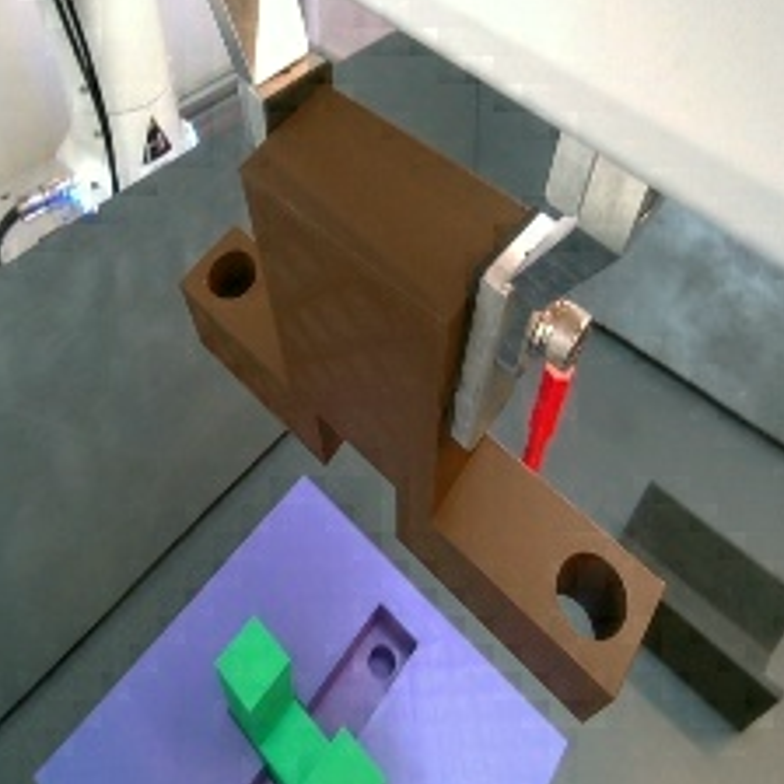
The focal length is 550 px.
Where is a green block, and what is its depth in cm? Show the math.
Location: (257, 670)
Endpoints: (225, 650), (284, 710)
Size in pixels = √((284 - 225)² + (710 - 650)²) = 84 px
Actual size ≈ 4.7 cm
Distance from the camera = focal length · actual size / size in pixels = 550 · 4.7 / 84 = 30.8 cm
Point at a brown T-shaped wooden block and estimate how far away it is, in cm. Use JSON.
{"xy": [344, 316], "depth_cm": 14.5}
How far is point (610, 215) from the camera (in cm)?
9.4
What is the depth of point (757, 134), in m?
0.057
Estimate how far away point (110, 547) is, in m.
0.432
